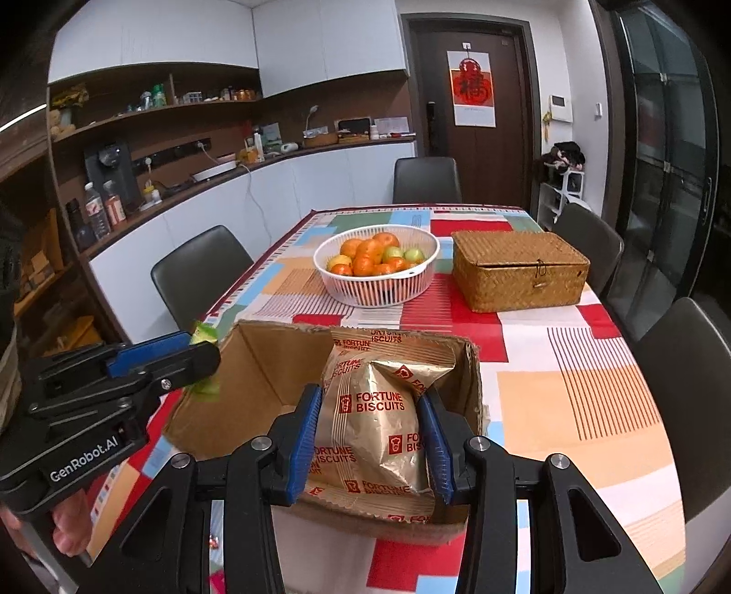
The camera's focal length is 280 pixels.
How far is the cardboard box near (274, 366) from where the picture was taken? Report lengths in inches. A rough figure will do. About 12 inches.
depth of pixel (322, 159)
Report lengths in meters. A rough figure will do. About 1.70 meters.
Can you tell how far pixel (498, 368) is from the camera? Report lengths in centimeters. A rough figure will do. About 36 centimeters.
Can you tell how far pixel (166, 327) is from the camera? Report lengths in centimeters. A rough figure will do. About 92 centimeters.
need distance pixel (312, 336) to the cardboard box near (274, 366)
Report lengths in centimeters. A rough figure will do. About 8 centimeters.
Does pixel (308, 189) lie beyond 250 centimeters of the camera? No.
